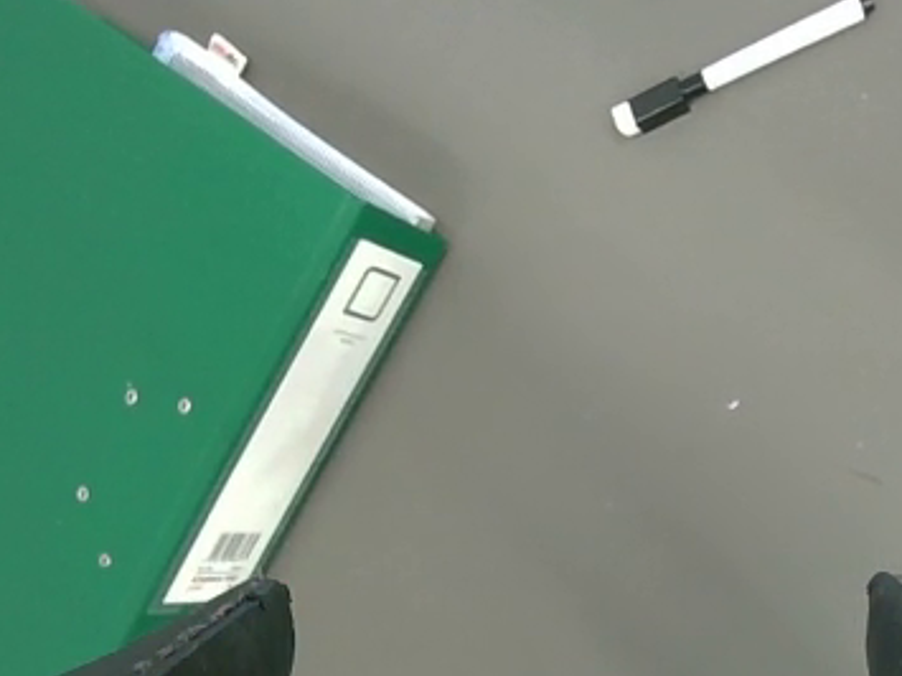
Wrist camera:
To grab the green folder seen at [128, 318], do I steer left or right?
left
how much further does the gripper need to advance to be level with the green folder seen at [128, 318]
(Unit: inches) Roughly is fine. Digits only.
10
